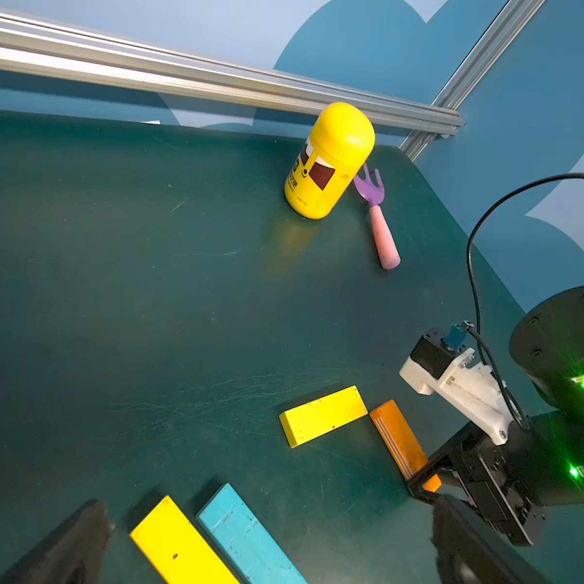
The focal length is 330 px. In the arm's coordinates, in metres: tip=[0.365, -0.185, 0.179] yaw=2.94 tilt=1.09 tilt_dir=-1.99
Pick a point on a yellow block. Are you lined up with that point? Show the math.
Yellow block: at (183, 558)
Spot straight below the gripper: (177, 518)
Gap right in the picture ~ 0.007 m
Gap up in the picture ~ -0.020 m
Picture right, in the arm's axes = (cos(yaw), sin(yaw)) = (cos(2.94), sin(2.94)) = (-0.980, 0.200)
Picture up, in the arm's axes = (-sin(yaw), cos(yaw)) = (-0.200, -0.980)
Move = gap right * picture right + gap up * picture up = 0.007 * (-0.980, 0.200) + (-0.020) * (-0.200, -0.980) = (-0.003, 0.021) m
Goal = tip + move = (0.365, -0.185) + (-0.003, 0.021) = (0.362, -0.164) m
Length of the move = sqrt((-0.003)**2 + 0.021**2) = 0.021 m
Lined up (within 0.02 m)? 0.021 >= 0.02, so no
